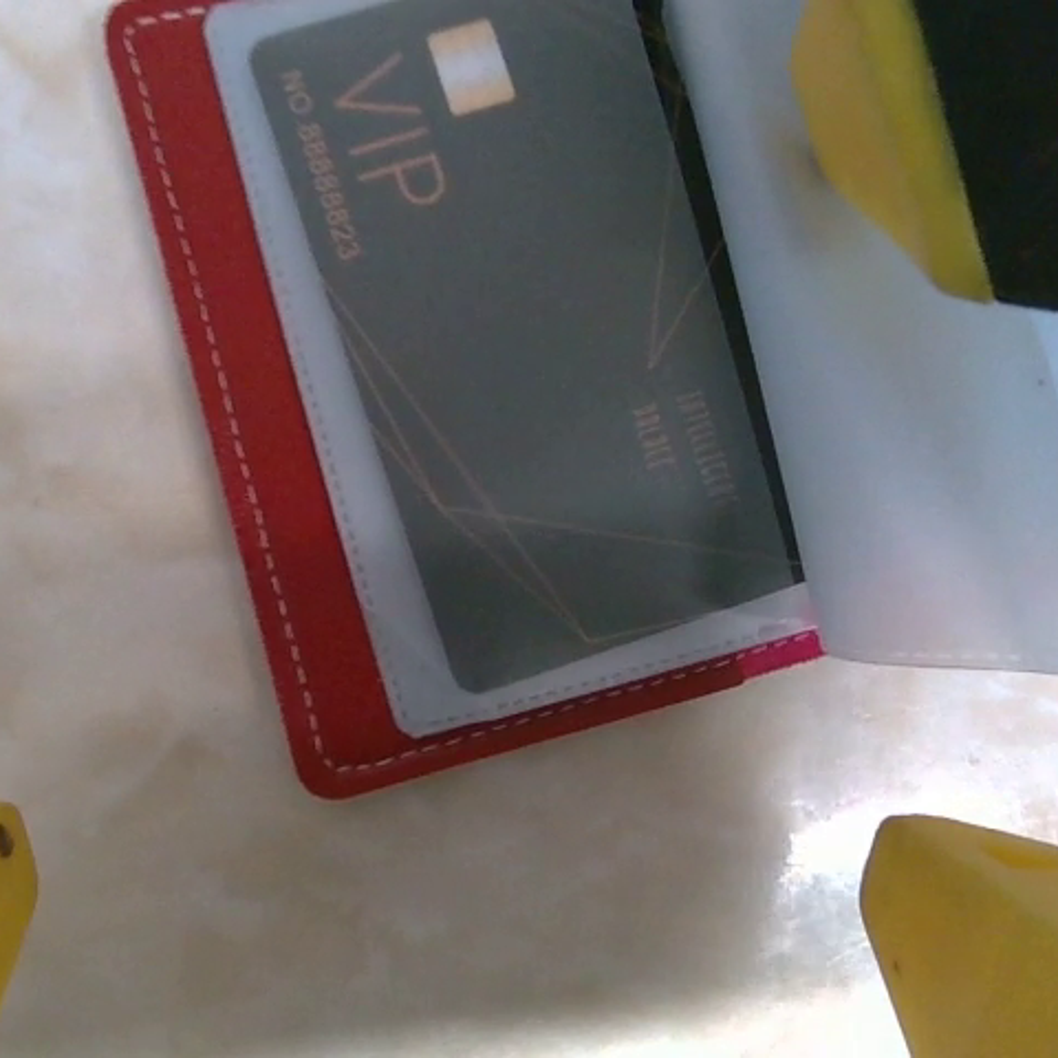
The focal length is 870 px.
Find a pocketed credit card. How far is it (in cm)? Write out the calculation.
Pixel: (523, 274)
Opposite edges: (354, 372), (724, 249)
Apparent size = sqrt((724 - 354)**2 + (372 - 249)**2) = 390 px
Physical size ~ 5.1 cm
Depth = focal length * physical size / apparent size = 870 * 5.1 / 390 = 11.4 cm
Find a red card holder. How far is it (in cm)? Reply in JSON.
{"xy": [351, 750], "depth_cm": 11.4}
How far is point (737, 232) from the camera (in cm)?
10.8
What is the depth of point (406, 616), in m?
0.114
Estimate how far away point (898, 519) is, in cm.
10.0
